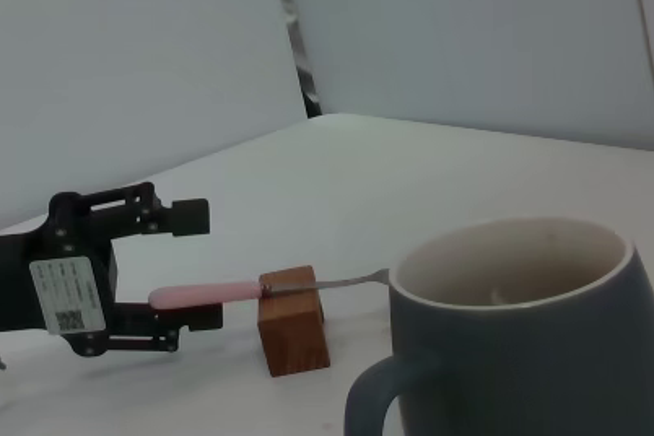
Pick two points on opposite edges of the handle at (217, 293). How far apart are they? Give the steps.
Physical size ≈ 5.9 cm
Edges: (148, 300), (260, 290)
Apparent size = √((260 − 148)² + (300 − 290)²) = 112 px
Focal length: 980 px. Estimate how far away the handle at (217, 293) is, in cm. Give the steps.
Depth = focal length × physical size ÷ apparent size = 980 × 5.9 ÷ 112 = 51.6 cm
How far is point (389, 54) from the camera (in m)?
0.90
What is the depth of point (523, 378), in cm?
30.8
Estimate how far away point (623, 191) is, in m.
0.61
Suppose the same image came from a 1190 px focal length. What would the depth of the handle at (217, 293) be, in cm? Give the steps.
Depth = focal length × physical size ÷ apparent size = 1190 × 5.9 ÷ 112 = 62.7 cm
